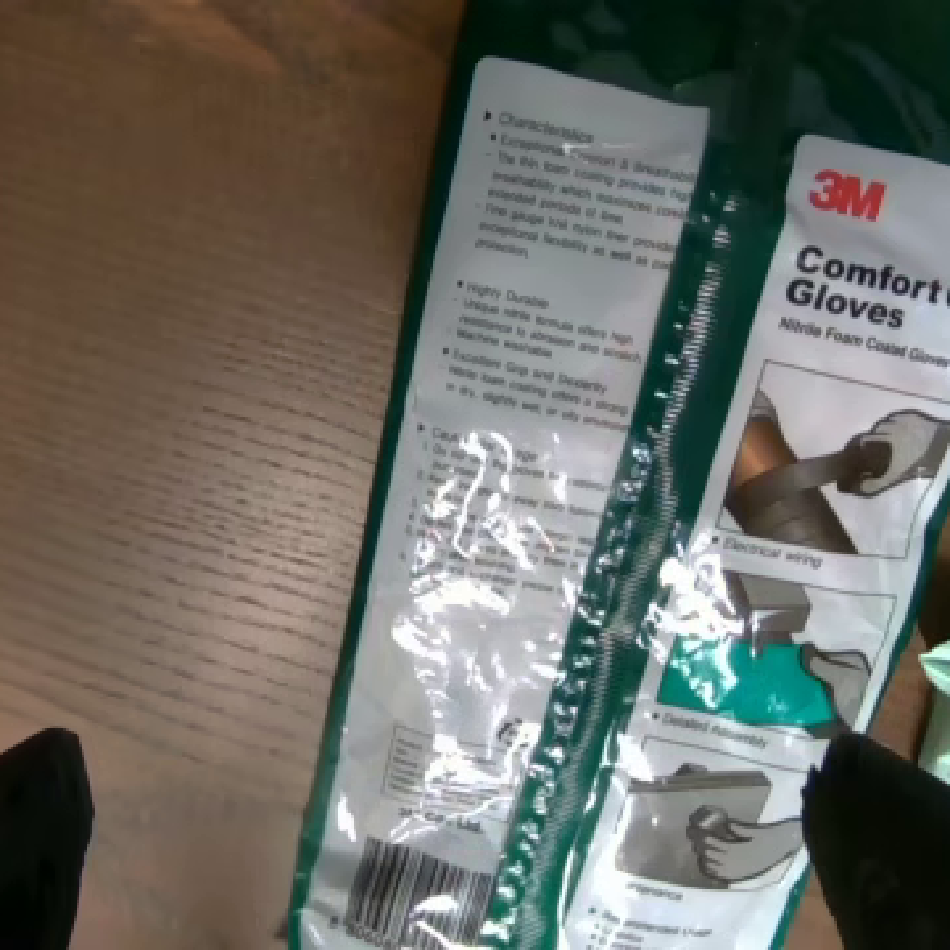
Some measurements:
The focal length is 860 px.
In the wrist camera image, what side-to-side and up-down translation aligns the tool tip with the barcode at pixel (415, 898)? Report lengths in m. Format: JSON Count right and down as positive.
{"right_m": -0.01, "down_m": 0.13}
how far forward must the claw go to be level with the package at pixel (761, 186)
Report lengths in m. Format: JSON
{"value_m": 0.11}
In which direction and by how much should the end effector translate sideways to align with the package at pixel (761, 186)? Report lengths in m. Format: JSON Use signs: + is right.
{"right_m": 0.07}
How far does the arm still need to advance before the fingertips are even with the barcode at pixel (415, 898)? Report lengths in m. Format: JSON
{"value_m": 0.08}
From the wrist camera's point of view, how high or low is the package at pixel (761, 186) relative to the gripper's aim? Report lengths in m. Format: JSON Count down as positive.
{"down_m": -0.05}
